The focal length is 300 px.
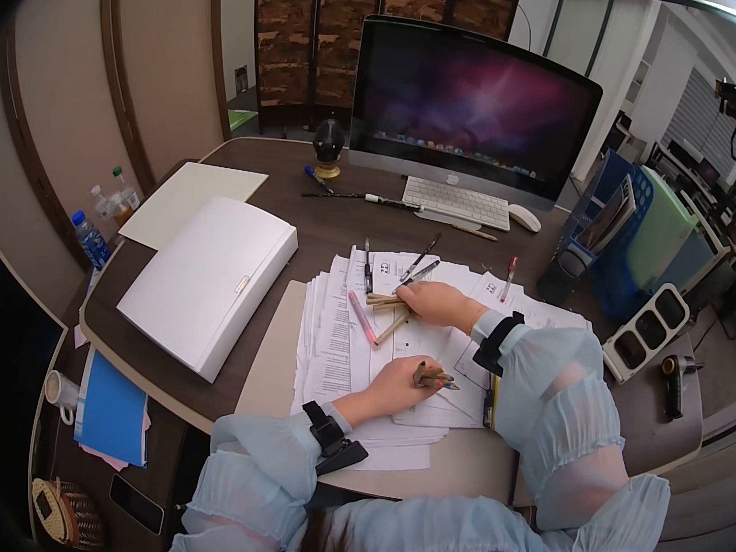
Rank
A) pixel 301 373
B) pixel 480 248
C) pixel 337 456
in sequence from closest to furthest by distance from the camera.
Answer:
pixel 337 456
pixel 301 373
pixel 480 248

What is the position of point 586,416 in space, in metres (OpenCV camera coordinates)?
(0.234, 0.156, 0.227)

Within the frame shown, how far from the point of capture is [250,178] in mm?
693

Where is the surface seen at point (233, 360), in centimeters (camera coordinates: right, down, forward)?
(-22.0, 13.8, 42.9)

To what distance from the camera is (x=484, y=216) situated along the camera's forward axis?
690 millimetres

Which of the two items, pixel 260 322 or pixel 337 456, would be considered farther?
pixel 260 322

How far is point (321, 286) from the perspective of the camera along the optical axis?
1.737 ft

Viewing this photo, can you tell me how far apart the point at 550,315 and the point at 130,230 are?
1.006 metres

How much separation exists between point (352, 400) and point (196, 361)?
9.18 inches

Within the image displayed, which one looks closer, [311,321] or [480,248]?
[311,321]

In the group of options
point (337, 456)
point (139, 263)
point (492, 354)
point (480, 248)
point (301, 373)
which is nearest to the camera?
point (337, 456)

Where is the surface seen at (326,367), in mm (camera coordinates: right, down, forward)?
(-65, 141, 436)

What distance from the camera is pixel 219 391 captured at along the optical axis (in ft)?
1.308

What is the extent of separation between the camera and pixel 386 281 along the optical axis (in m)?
0.557

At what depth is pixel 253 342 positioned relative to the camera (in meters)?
0.452

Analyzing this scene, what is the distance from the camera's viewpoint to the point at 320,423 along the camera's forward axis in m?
0.338

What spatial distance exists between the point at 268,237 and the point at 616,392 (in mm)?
824

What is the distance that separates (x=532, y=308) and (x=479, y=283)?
0.128 metres

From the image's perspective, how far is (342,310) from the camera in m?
0.507

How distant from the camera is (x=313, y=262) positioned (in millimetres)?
557

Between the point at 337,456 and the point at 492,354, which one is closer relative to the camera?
the point at 337,456

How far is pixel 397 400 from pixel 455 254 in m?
0.361

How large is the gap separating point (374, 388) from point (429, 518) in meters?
0.185
